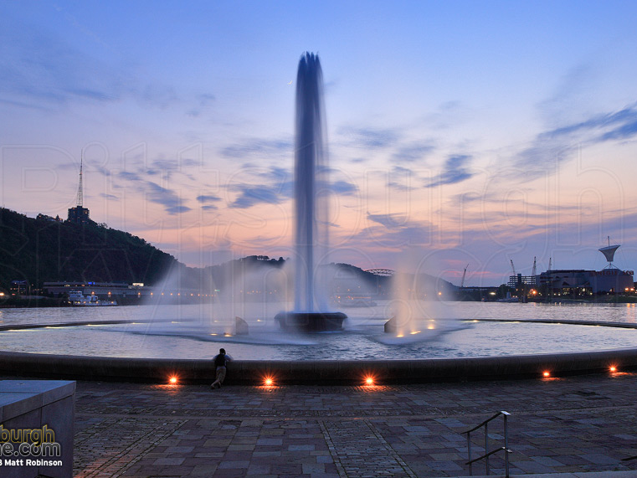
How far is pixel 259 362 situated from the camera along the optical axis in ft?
39.8

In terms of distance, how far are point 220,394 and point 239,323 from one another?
16.8m

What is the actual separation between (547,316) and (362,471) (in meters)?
64.6

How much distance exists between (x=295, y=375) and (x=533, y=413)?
5.23 meters

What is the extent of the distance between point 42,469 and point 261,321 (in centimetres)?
3512

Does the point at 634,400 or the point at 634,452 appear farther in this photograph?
the point at 634,400

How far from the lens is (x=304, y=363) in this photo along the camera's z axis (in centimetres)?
1207

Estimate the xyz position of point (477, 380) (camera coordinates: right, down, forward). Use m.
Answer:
(4.00, 3.57, 12.71)

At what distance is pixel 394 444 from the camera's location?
759 cm

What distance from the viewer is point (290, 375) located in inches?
472

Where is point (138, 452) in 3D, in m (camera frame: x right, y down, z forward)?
(-2.57, 3.05, 7.10)

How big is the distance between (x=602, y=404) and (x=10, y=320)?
59.9 meters

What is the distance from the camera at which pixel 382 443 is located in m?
7.63

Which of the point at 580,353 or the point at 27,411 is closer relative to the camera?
the point at 27,411

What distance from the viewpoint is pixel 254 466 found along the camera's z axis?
21.6 ft

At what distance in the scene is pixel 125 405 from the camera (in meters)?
10.0

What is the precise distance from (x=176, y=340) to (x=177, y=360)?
1318 centimetres

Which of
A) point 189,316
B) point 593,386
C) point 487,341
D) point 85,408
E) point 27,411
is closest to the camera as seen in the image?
point 27,411

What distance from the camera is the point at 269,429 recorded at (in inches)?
328

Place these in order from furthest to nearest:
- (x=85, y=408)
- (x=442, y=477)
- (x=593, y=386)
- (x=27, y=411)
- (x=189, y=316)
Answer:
1. (x=189, y=316)
2. (x=593, y=386)
3. (x=85, y=408)
4. (x=442, y=477)
5. (x=27, y=411)

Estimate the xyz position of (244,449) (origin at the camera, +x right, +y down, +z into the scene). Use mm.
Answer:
(-1092, 3075, 7312)

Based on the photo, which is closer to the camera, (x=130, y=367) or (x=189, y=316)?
(x=130, y=367)

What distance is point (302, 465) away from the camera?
665cm
